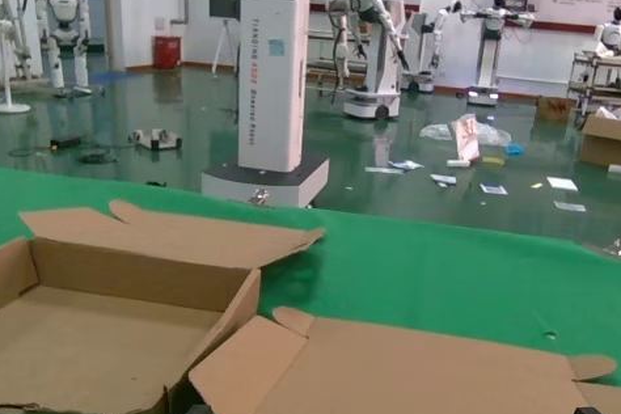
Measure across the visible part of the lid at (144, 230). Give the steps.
Real size ≈ 30.3 cm
Endpoints: (24, 213), (296, 252)
Size in pixels = √((296 − 24)² + (252 − 213)²) = 275 px
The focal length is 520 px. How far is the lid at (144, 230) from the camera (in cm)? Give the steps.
Depth = focal length × real size ÷ size in pixels = 520 × 30.3 ÷ 275 = 57.3 cm
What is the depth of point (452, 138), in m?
4.910
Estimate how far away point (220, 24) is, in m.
6.925
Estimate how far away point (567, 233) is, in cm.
292.0
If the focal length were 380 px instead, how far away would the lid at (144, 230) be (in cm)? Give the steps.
Depth = focal length × real size ÷ size in pixels = 380 × 30.3 ÷ 275 = 41.9 cm
